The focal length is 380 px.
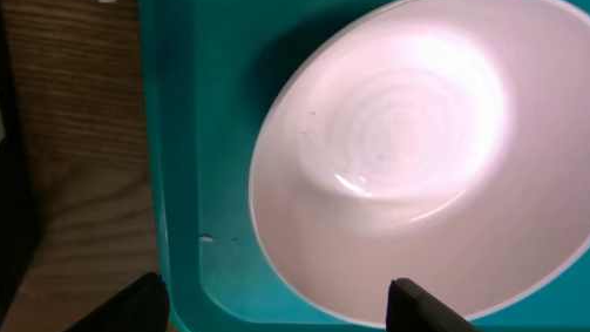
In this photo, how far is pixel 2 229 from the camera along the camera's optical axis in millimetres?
140

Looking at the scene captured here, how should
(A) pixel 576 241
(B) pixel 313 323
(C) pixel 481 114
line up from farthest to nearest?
(B) pixel 313 323 > (C) pixel 481 114 > (A) pixel 576 241

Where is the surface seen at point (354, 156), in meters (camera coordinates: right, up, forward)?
(0.025, 0.004, 0.164)

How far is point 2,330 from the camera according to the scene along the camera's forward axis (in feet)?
0.67

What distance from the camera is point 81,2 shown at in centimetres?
13.4

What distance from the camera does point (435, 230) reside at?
17.3 centimetres

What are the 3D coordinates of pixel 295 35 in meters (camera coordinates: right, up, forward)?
(0.000, 0.050, 0.144)

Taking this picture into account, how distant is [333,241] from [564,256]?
83 mm

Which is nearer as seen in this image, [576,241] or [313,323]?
[576,241]

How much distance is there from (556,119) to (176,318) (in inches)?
7.13

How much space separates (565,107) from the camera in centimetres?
13.1

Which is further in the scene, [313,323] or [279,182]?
[313,323]

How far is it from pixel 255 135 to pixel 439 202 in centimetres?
8.8

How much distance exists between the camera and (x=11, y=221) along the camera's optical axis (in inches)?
5.78

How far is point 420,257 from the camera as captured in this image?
0.549 feet

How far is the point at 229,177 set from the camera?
0.556ft

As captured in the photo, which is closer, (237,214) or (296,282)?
(296,282)

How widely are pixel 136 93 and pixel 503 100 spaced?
0.15 meters

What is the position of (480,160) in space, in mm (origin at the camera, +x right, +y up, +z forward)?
(79, 3, 167)

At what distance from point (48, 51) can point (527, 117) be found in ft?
0.61

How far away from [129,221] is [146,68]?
80mm

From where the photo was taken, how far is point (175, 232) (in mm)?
165

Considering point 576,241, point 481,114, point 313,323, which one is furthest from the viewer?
point 313,323
